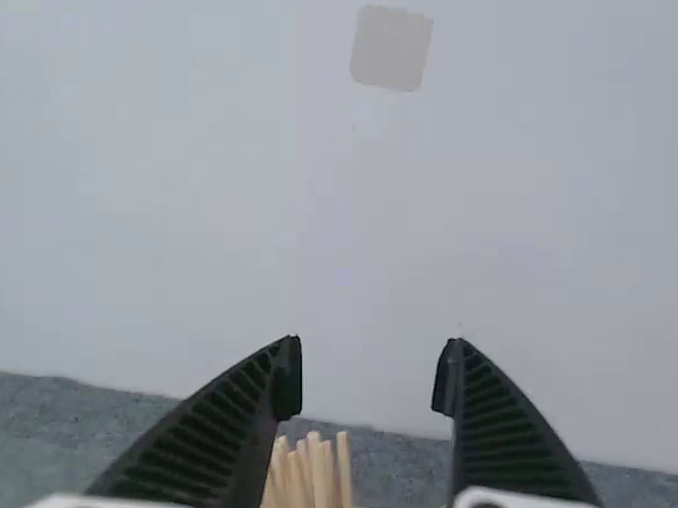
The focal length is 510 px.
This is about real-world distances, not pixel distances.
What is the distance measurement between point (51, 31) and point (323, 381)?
0.407m

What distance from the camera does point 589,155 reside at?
17.39 inches

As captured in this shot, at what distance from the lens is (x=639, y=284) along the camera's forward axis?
0.481 m

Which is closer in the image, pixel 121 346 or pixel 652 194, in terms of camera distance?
pixel 652 194

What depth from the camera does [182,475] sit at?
3.20 inches

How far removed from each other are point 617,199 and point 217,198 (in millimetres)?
360

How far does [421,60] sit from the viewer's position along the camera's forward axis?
42.9 cm

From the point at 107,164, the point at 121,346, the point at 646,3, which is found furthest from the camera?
the point at 121,346

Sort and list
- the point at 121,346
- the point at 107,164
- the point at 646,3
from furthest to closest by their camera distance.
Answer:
the point at 121,346 → the point at 107,164 → the point at 646,3

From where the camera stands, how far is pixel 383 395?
536mm

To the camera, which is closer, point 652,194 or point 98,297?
point 652,194

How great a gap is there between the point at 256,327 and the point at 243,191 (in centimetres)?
14.1

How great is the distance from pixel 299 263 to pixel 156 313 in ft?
0.522

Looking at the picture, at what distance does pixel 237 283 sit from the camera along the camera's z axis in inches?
19.95

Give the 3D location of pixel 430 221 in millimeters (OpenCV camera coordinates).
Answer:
(83, -30, 468)

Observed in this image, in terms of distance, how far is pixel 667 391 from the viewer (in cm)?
51.7

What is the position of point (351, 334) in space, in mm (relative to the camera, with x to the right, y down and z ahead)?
(13, 81, 516)

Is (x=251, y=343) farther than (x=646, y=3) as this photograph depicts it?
Yes

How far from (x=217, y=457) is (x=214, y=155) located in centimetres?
40.8

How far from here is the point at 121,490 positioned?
0.077 metres

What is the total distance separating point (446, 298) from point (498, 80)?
0.202 meters

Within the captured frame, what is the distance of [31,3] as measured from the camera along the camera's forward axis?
17.09 inches

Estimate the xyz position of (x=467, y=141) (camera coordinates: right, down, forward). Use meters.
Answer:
(0.111, -0.097, 0.443)
